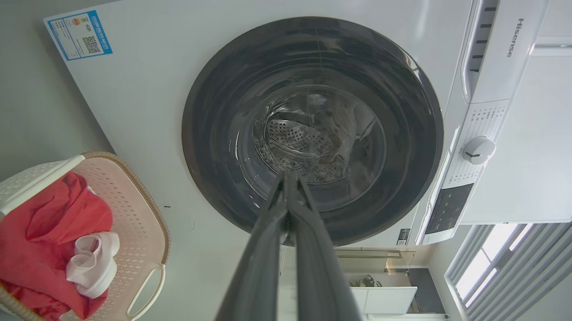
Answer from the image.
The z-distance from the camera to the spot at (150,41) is 34.2 cm.
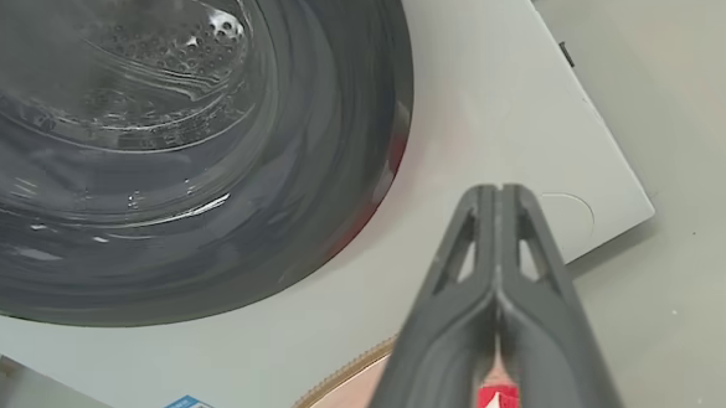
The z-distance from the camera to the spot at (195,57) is 51.3 cm.
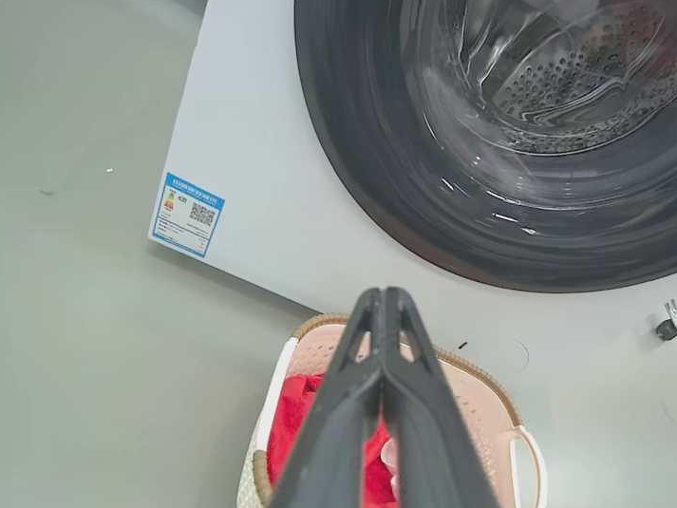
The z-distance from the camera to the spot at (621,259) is 45.4 cm.
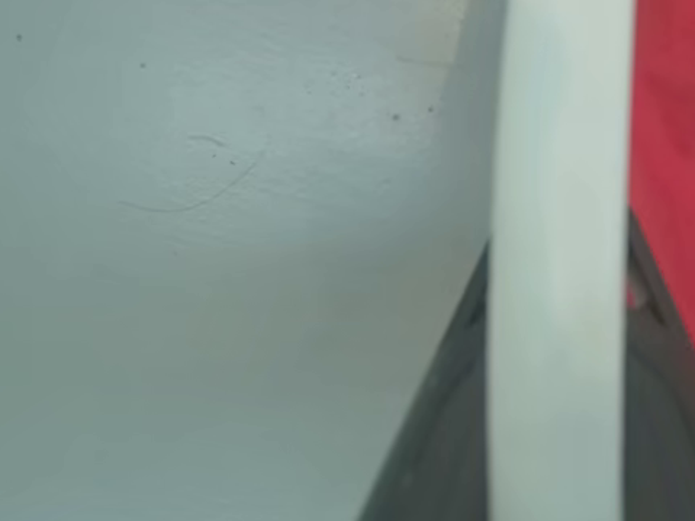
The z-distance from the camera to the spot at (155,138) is 21.5 cm.
